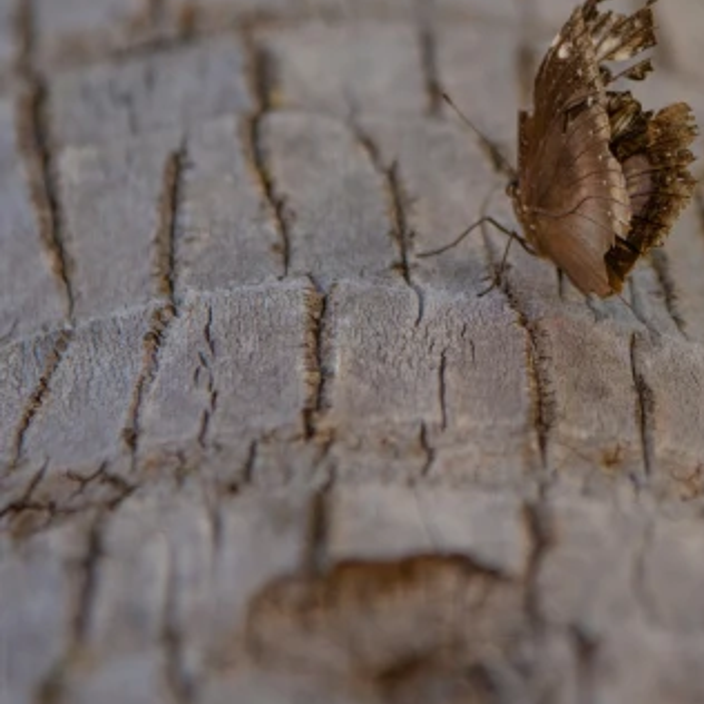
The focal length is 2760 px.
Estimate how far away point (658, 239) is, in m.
0.429
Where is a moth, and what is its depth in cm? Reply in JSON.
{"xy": [602, 143], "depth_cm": 44.2}
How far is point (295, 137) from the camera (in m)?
0.447
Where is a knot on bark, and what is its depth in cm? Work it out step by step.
Pixel: (404, 640)
Edge pixels: (250, 604), (522, 667)
Apparent span = sqrt((522 - 250)**2 + (667 - 604)**2) = 279 px
Physical span ~ 3.5 cm
Depth = focal length * physical span / apparent span = 2760 * 3.5 / 279 = 34.6 cm
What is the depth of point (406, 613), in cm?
35.0
